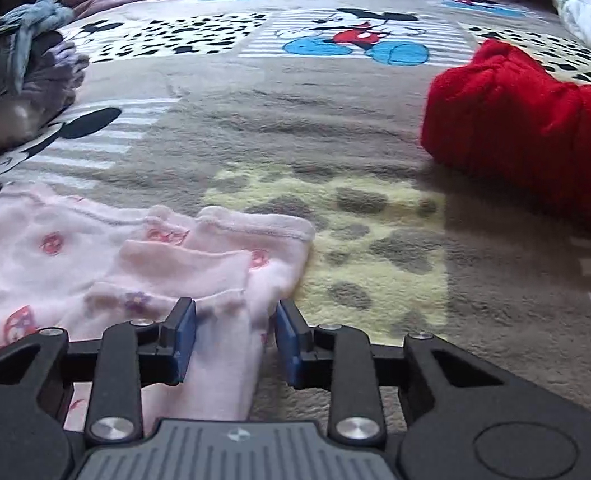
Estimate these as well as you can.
Input: In terms of distance from the camera, does the spot at (515, 322) exceed the spot at (415, 104)? Answer in JSON.
Output: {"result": false}
Input: What's the depth of the spot at (201, 171) in this frame? Use metres. Answer in JSON.
Output: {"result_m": 0.265}
Input: depth from camera for the spot at (66, 133)
Use metres. Answer in JSON.
Output: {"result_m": 0.320}
Input: How far apart, point to point, are the spot at (126, 316) and the spot at (45, 292)? Use metres. Answer in JSON.
Output: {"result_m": 0.057}
Input: What's the camera's distance to the spot at (45, 292)? Use metres. Answer in JSON.
Output: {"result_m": 0.180}
Input: So how far is the spot at (66, 133) from the spot at (415, 104)? Use metres. Answer in JSON.
Output: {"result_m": 0.305}
Input: Depth comparison between the spot at (126, 316) and the spot at (127, 120): which is farther? Answer in JSON.
Output: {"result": "spot at (127, 120)"}
